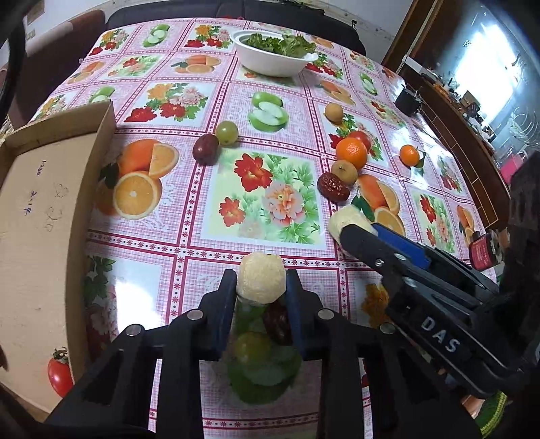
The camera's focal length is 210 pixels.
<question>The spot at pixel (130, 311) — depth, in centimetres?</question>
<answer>11.0 centimetres</answer>
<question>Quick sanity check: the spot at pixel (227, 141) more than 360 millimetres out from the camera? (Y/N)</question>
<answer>N</answer>
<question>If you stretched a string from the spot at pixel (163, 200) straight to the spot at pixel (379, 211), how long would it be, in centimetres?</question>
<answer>20.7 centimetres</answer>
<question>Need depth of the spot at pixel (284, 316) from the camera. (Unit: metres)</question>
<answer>0.111 metres</answer>
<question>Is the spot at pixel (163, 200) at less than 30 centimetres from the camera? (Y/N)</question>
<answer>Y</answer>
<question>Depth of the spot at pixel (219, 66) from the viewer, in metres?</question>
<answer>0.269 metres</answer>
